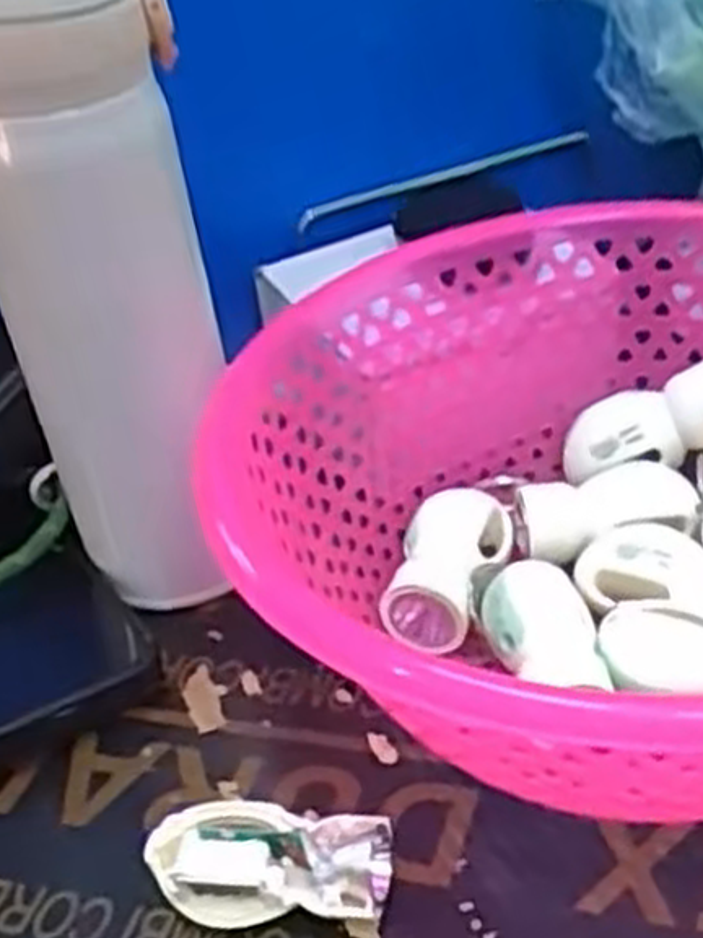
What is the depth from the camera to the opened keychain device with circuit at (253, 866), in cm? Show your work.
Edges: (144, 858), (392, 858)
Actual size across the line of sight ≈ 7.0 cm
Size in pixels = 392 - 144 = 248 px
Focal length ≈ 1260 px
Depth = focal length * actual size / size in pixels = 1260 * 7.0 / 248 = 35.6 cm
